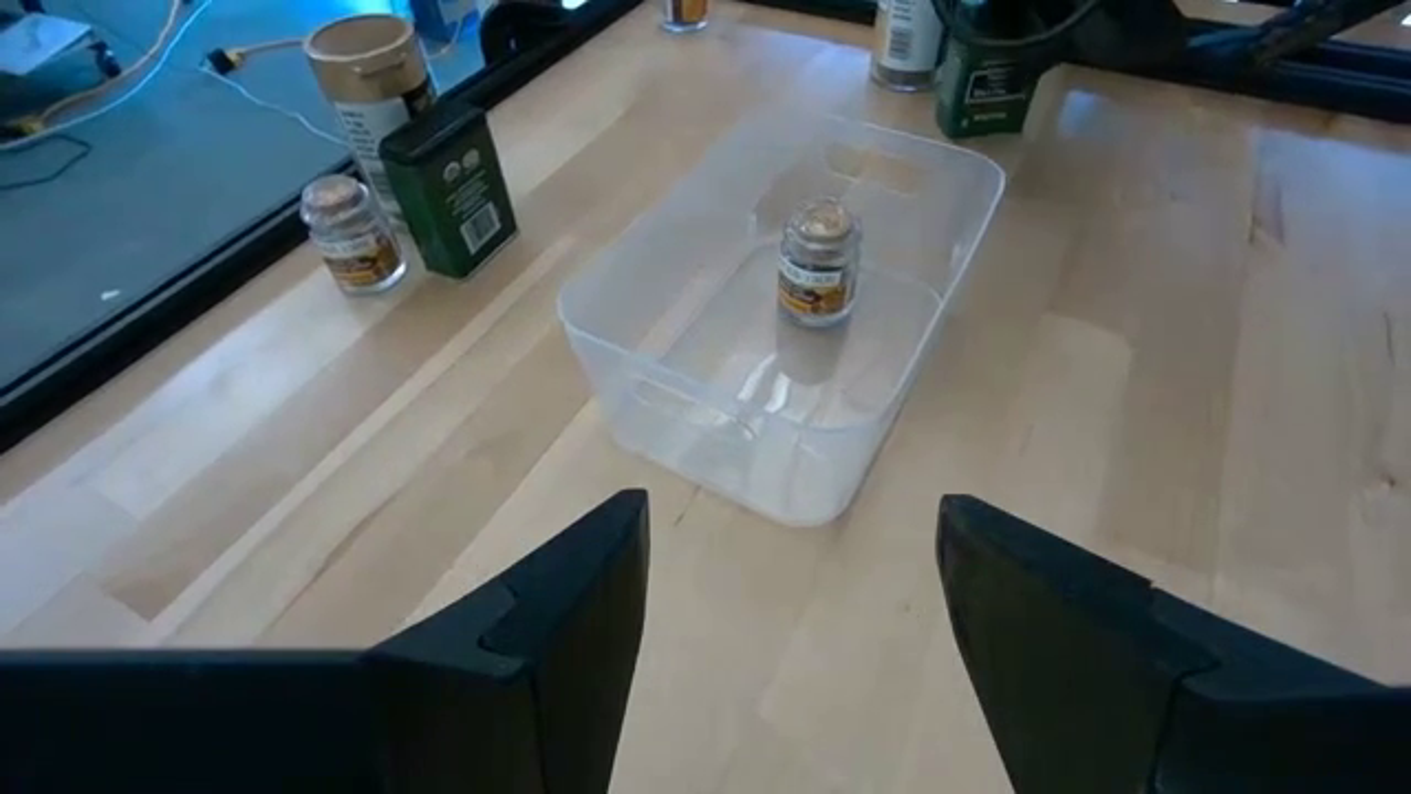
Jaw opening for the small squat jar near <349, 230> (centimeters)?
about 3.9 cm
What's the distance from my viewpoint to the small squat jar near <349, 230> (centimeters)?
about 39.1 cm
